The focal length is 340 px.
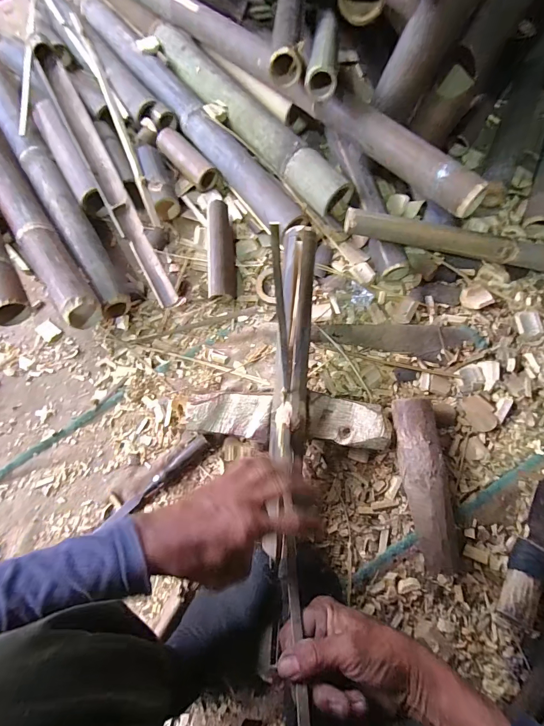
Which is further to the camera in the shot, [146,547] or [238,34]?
[238,34]

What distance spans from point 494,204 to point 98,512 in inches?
36.80

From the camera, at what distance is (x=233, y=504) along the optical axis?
0.34 meters

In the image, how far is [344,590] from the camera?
52.0cm

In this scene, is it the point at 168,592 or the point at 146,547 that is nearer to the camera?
the point at 146,547

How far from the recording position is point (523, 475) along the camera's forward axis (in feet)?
1.83

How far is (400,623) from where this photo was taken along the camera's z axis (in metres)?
0.51

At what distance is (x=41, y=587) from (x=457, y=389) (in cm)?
62.0

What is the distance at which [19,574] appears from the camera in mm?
285

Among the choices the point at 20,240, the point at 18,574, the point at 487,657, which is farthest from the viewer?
the point at 20,240

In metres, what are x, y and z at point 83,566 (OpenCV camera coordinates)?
(-0.161, 0.174, 0.293)

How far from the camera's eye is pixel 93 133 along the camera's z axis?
0.69 metres

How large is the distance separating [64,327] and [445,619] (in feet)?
2.65

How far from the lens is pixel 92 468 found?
58.4cm

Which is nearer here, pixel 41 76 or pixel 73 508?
pixel 73 508

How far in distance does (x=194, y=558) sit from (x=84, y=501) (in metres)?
0.35

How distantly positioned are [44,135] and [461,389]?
0.95 metres

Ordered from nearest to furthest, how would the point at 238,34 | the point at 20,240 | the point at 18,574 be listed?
the point at 18,574
the point at 20,240
the point at 238,34

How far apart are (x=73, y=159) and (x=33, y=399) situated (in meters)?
0.48

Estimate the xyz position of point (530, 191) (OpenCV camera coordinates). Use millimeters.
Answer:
(534, -355, 708)

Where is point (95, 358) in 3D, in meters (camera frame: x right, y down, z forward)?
(-0.329, -0.008, 0.639)

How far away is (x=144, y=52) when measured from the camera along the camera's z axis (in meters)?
0.75

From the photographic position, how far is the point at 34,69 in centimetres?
73.2
